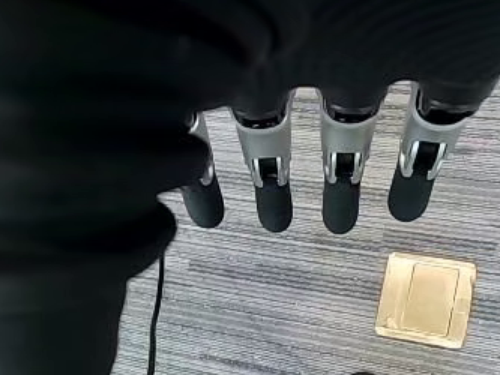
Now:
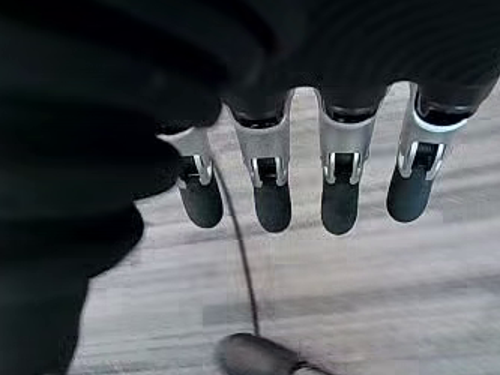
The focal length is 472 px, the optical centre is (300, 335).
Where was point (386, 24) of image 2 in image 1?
on the gripper
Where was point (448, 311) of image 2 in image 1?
hidden
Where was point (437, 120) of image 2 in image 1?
on the gripper
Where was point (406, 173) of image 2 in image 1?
on the gripper
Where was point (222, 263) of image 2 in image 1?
hidden
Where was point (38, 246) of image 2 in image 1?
on the gripper
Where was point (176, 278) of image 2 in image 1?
hidden
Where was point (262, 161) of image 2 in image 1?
on the gripper
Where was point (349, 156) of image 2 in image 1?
on the gripper
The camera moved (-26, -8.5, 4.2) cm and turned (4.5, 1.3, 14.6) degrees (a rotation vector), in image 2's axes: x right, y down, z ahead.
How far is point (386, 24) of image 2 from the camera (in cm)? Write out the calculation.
Match in image 1: it moves with the camera, so can't triangulate
Depth by eye ≈ 6.8 cm
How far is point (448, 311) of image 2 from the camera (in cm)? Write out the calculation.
Match in image 1: hidden, so can't triangulate
Depth by eye ≈ 61.4 cm
